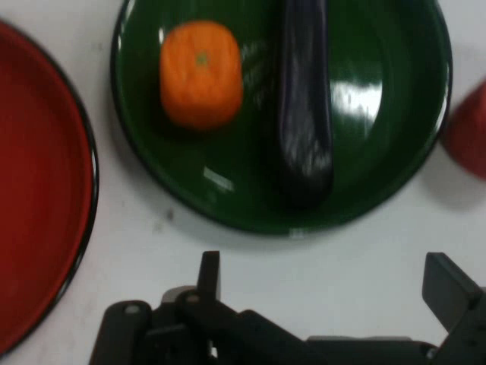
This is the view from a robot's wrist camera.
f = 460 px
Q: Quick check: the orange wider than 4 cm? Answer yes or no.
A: yes
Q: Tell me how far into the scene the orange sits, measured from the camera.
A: about 27.7 cm
